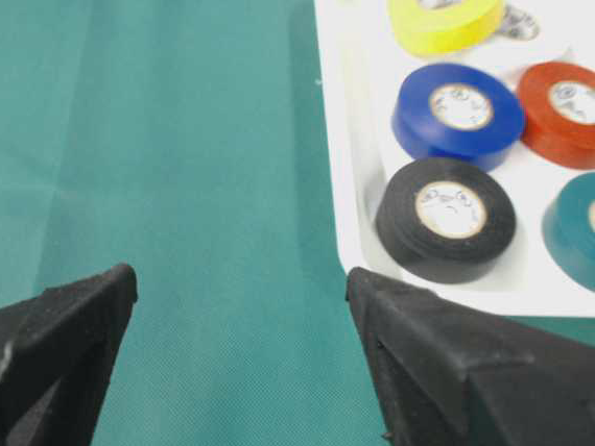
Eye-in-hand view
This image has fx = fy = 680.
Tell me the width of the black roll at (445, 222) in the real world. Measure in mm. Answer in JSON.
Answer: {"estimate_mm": 66}
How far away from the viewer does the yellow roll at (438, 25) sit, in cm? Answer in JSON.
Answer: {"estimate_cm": 42.0}
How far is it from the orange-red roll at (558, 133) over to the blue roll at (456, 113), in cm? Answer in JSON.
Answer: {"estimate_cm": 5.9}
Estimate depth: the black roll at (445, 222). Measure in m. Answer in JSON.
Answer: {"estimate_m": 0.353}
